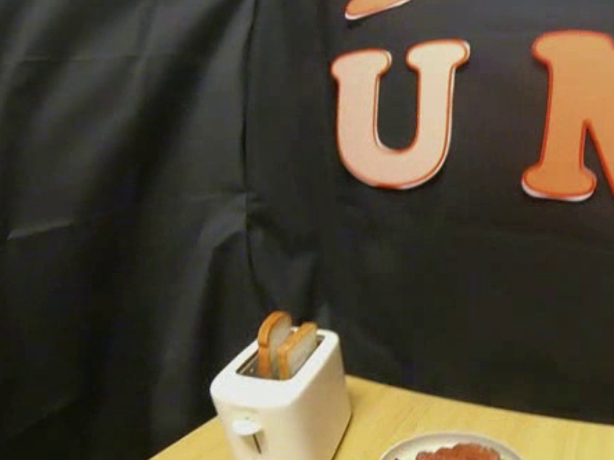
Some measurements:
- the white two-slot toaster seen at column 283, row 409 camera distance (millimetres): 475
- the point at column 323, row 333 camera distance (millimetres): 618
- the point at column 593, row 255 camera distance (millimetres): 601
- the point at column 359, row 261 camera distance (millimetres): 938
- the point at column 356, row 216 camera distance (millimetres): 925
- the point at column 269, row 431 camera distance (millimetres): 484
